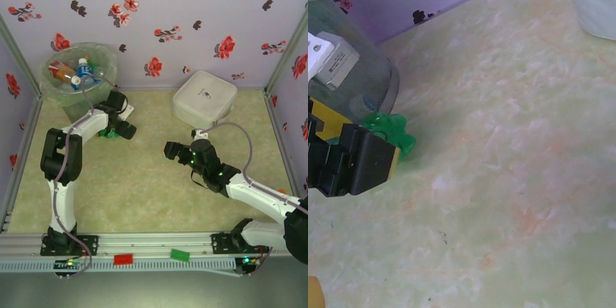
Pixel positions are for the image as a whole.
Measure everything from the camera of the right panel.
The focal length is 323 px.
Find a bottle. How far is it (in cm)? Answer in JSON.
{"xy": [391, 128], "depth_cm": 35.0}
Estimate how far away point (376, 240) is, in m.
0.359
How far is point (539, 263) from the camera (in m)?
0.251
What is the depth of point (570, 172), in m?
0.272
